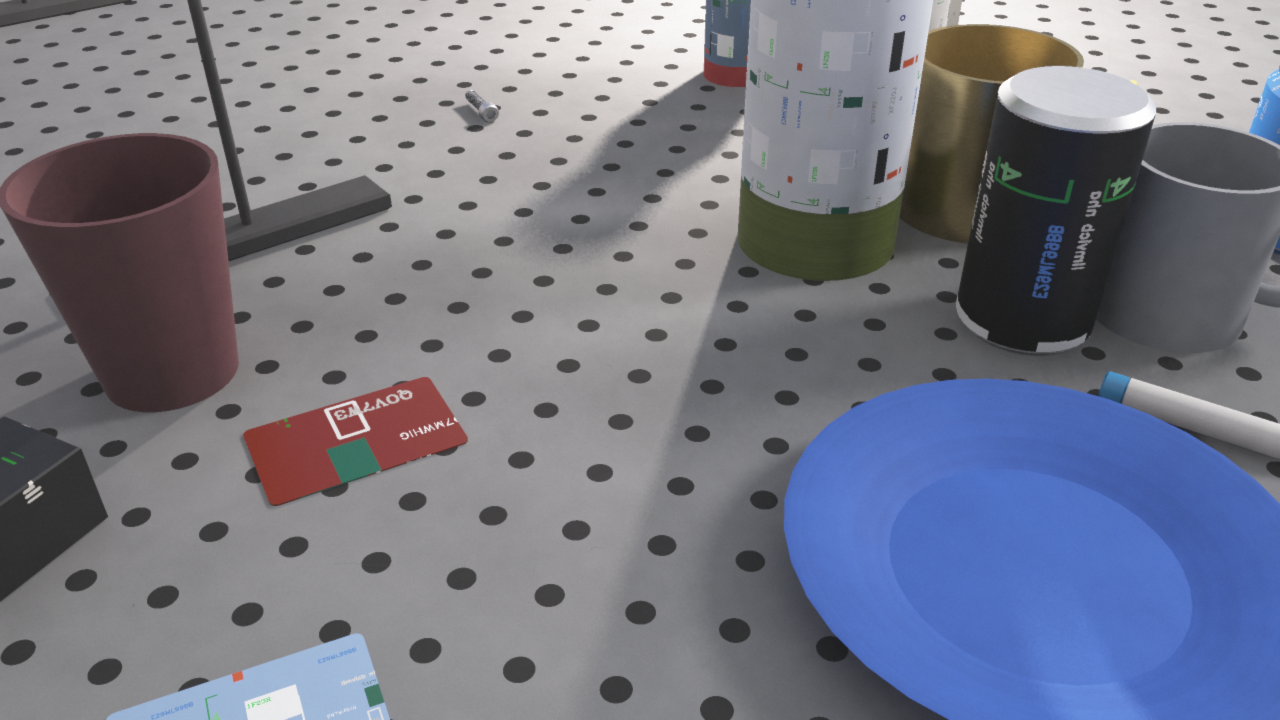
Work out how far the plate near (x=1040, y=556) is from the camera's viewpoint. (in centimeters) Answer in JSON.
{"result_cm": 41.9}

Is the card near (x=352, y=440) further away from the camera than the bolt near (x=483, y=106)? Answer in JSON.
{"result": false}

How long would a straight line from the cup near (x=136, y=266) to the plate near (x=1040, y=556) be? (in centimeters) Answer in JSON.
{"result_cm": 37.4}

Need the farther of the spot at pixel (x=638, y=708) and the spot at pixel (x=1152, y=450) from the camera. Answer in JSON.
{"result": "spot at pixel (x=1152, y=450)"}

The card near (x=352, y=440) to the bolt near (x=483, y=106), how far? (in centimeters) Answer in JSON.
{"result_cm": 33.6}

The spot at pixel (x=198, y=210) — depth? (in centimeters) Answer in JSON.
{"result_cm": 45.4}

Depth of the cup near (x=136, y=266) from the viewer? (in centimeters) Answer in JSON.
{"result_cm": 44.5}

